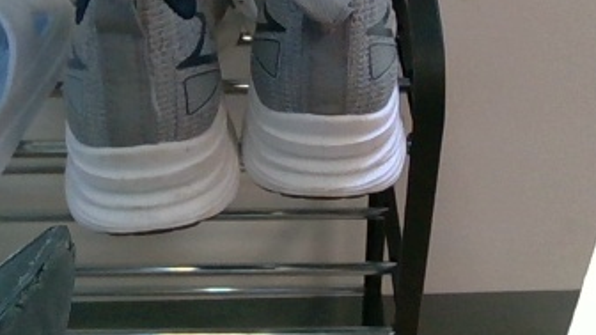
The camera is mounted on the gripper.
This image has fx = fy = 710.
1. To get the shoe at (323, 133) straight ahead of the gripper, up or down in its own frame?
down
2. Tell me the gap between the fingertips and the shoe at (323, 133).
20.6 cm
